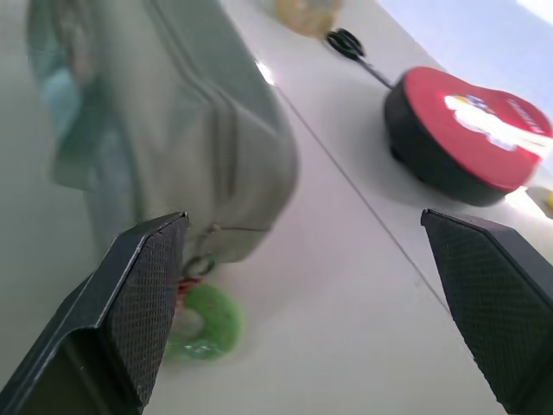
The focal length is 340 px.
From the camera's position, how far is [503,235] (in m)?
0.07

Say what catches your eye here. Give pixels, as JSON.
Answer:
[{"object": "fuzzy green ring", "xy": [206, 322]}]

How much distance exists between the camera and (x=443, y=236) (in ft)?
0.30

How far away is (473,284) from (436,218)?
25mm

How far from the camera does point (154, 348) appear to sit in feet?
0.24

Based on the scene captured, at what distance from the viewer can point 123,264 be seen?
0.217 feet

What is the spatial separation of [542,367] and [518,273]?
16mm

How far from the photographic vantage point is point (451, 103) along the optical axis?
419 mm

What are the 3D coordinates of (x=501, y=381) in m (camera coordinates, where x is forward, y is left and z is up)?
(0.067, -0.046, -0.035)

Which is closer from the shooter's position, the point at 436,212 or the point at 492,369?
the point at 492,369

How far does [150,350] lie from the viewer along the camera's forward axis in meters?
0.07

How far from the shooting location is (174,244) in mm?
93

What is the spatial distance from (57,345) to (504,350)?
0.266ft

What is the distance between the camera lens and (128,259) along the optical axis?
0.220ft

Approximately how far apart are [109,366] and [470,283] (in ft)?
0.25

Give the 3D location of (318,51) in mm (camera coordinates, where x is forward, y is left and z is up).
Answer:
(520, -72, 239)

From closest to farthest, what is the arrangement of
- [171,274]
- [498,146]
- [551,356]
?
[551,356] → [171,274] → [498,146]

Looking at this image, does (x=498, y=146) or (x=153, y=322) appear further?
(x=498, y=146)
